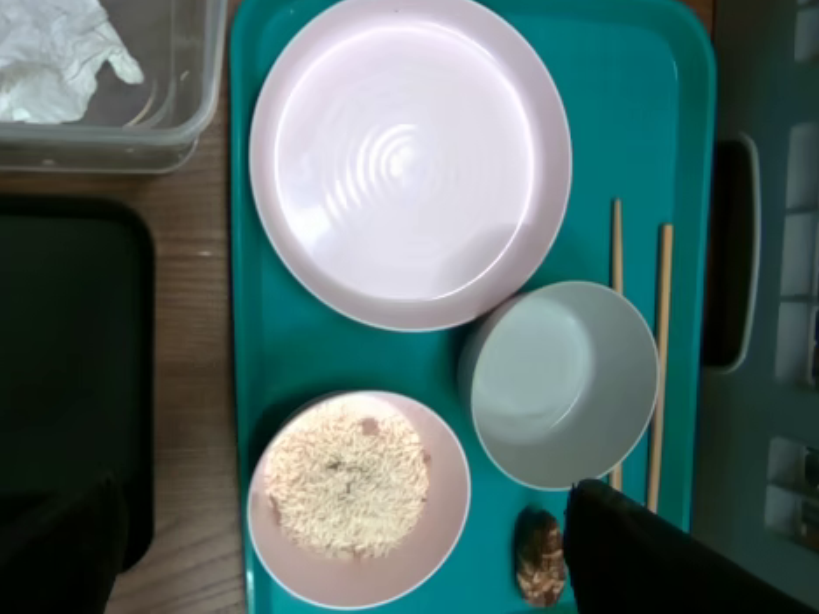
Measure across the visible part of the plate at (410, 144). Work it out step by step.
Physical size ≈ 18.4 cm
Opposite edges: (251, 159), (571, 159)
Size in the image = 571 - 251 = 320 px
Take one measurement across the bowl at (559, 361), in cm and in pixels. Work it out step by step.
Physical size ≈ 11.4 cm
Opposite edges: (473, 417), (656, 350)
Size in the image = √((656 - 473)² + (417 - 350)²) = 195 px
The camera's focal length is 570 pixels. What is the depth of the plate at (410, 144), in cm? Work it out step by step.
Depth = focal length × physical size / size in the image = 570 × 18.4 / 320 = 32.8 cm
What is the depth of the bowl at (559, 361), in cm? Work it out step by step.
Depth = focal length × physical size / size in the image = 570 × 11.4 / 195 = 33.3 cm
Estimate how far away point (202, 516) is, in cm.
32.6
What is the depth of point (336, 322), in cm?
33.0
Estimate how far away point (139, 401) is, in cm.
30.8
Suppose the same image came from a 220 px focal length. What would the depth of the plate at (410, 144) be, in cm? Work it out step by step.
Depth = focal length × physical size / size in the image = 220 × 18.4 / 320 = 12.6 cm
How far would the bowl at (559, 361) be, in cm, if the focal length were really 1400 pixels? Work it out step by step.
Depth = focal length × physical size / size in the image = 1400 × 11.4 / 195 = 81.8 cm
